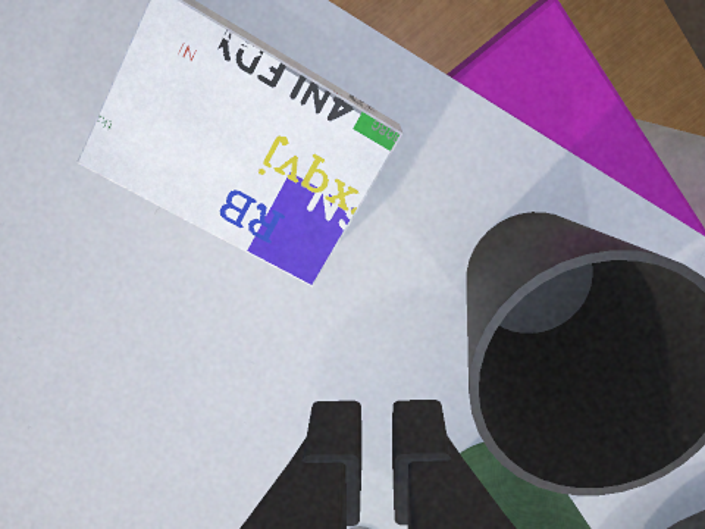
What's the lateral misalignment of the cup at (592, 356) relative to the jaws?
0.089 m to the right

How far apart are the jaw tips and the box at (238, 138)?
about 0.155 m

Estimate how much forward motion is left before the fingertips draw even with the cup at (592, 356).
about 0.142 m

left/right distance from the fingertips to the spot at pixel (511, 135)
0.057 m to the right

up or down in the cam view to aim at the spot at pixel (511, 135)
up

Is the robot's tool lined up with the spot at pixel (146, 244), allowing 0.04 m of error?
no

